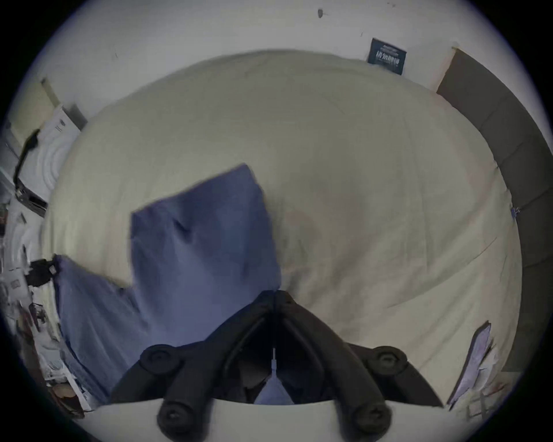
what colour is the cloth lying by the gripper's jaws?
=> greyish blue
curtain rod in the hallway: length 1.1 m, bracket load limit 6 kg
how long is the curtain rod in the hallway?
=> 1.1 m
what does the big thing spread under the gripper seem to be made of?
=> some kind of fabric
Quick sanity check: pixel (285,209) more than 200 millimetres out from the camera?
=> no
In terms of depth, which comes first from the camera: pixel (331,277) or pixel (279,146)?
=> pixel (331,277)
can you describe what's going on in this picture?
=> a dark gripper is reaching over what looks like a bed, with a piece of cloth lying crumpled near its jaws. there's a padded panel along the right side and a clutter of items on the left. the view is rounded with dark corners, like a fisheye lens.
